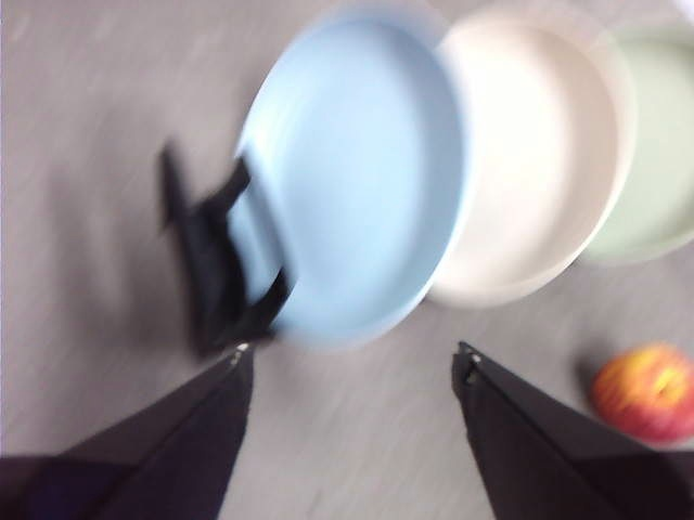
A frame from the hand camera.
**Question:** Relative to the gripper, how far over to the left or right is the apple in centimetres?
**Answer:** From here, 20.8cm right.

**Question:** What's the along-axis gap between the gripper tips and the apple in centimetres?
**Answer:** About 18.7cm.

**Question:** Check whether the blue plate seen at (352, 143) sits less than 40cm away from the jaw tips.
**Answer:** yes

